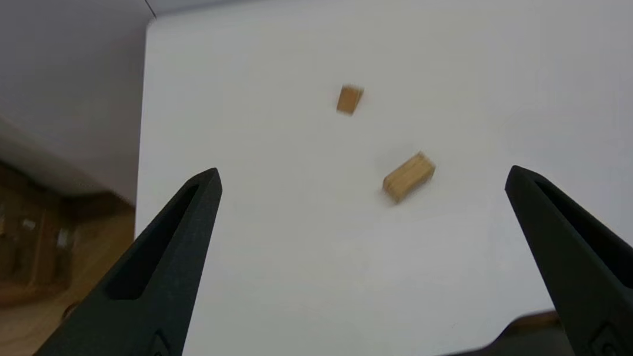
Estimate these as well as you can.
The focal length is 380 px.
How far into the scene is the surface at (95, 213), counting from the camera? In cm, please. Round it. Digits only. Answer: 137
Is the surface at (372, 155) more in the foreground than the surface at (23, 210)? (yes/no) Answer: yes
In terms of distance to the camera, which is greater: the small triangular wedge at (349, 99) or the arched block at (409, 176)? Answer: small triangular wedge
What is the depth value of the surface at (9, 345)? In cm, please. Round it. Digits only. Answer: 121
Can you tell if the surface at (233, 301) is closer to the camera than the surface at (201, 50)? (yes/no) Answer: yes
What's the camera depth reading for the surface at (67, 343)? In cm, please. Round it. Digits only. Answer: 7
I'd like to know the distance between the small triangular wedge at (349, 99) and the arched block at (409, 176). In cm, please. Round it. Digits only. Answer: 15
